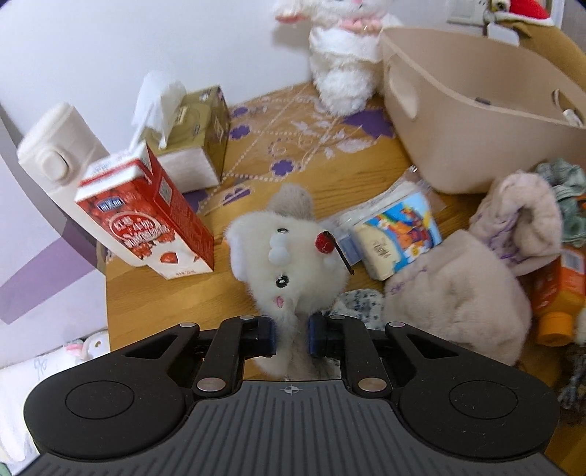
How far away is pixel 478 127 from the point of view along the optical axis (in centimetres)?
15.7

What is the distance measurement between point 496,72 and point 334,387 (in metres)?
0.46

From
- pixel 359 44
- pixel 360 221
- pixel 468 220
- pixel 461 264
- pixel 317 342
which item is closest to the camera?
pixel 317 342

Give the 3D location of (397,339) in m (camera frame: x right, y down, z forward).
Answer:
(0.035, 0.033, 0.082)

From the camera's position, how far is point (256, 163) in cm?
31.4

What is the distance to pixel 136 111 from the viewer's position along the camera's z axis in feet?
0.72

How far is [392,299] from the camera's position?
0.18 metres

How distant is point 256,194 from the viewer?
28.9 cm

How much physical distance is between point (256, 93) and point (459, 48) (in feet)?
1.06

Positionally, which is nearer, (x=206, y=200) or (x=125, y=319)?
(x=125, y=319)

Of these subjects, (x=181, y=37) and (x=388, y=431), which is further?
(x=181, y=37)

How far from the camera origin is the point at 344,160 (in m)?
0.29

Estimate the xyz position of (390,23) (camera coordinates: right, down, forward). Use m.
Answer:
(0.128, -0.277, 0.252)

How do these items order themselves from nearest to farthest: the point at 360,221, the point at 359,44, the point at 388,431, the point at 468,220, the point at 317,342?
1. the point at 388,431
2. the point at 317,342
3. the point at 360,221
4. the point at 468,220
5. the point at 359,44

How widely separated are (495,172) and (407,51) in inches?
7.65

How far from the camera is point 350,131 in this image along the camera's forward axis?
0.32 meters

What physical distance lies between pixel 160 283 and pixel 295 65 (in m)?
0.38

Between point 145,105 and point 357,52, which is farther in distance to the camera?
point 357,52

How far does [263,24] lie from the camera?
30.4 cm

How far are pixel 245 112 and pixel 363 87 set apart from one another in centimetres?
17.8

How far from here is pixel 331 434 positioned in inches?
1.74

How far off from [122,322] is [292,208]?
0.724 ft

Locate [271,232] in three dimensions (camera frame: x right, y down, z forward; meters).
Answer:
(-0.009, -0.003, 0.132)
